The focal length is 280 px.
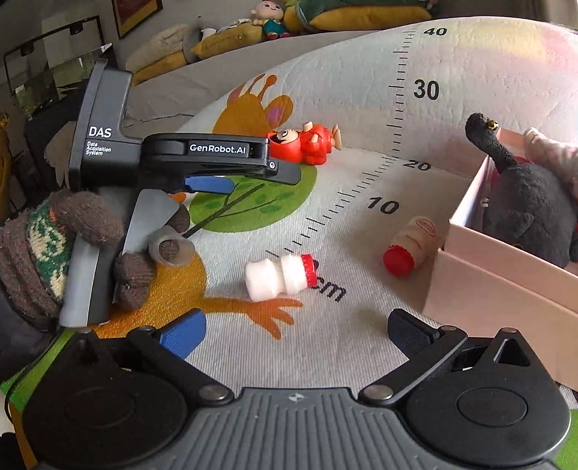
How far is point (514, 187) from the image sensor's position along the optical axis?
128mm

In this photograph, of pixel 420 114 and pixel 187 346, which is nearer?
pixel 187 346

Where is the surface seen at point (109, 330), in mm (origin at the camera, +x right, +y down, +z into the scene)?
(-142, 73, 178)

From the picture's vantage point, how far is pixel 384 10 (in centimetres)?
65.1

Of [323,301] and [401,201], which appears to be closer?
[323,301]

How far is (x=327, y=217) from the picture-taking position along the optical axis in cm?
24.6

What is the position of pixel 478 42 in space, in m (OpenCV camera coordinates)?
(0.218, -0.228, 0.210)

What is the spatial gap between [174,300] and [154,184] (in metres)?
0.09

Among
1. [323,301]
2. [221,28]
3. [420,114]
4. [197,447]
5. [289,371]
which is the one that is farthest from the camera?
[221,28]

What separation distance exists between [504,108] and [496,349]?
27.6 cm

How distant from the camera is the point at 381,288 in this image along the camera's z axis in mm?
173

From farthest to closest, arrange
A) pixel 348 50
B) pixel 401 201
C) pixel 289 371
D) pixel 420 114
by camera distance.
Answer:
pixel 348 50 → pixel 420 114 → pixel 401 201 → pixel 289 371

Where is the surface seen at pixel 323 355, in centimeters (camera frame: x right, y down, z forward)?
(1.9, 6.7, 14.4)

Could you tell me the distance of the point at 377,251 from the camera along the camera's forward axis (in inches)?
7.91

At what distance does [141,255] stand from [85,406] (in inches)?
6.15

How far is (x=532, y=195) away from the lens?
0.377 ft

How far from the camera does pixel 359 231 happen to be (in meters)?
0.22

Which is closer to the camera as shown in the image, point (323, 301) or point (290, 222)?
point (323, 301)

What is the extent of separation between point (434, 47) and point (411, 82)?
0.06m

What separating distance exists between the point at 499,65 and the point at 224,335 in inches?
14.60

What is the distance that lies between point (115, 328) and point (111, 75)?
0.604 feet

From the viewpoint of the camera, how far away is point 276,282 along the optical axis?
0.17m

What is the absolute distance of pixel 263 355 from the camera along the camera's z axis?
5.93 inches
